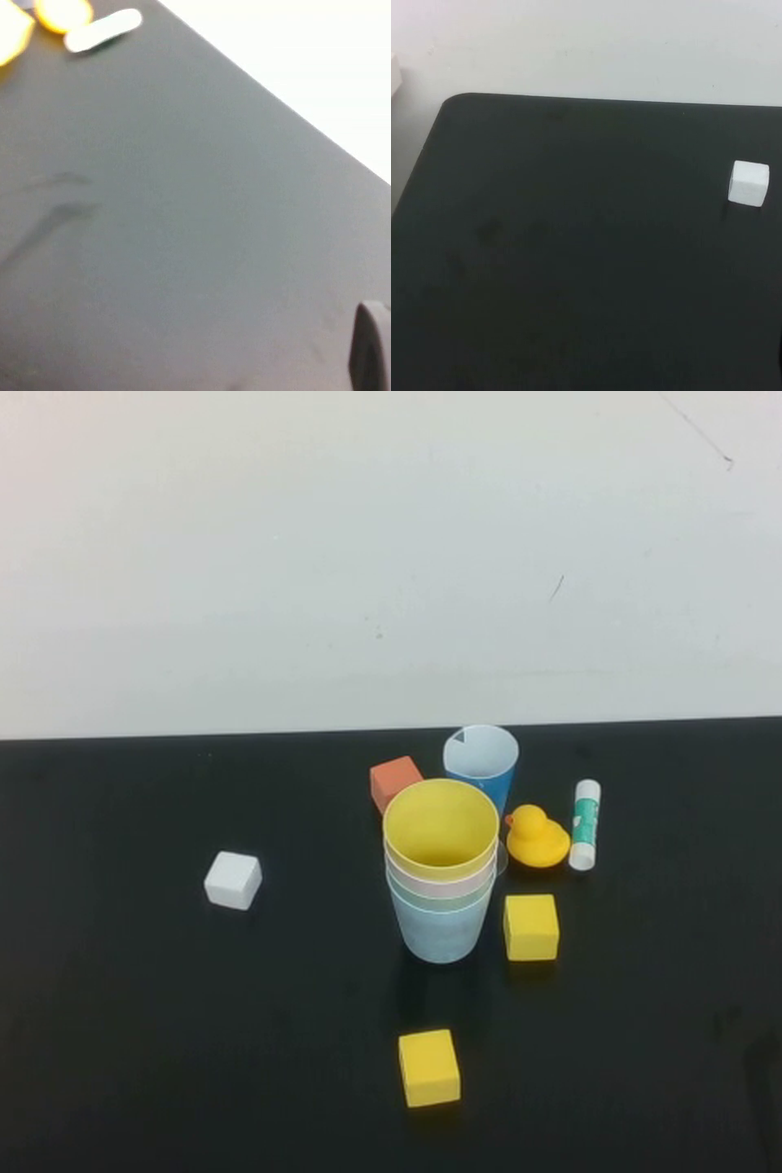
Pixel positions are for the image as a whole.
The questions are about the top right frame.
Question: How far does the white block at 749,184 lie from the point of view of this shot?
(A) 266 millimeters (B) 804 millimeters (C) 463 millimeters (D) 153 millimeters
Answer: (C)

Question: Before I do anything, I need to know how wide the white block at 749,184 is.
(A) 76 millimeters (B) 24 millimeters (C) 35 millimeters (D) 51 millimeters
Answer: (C)

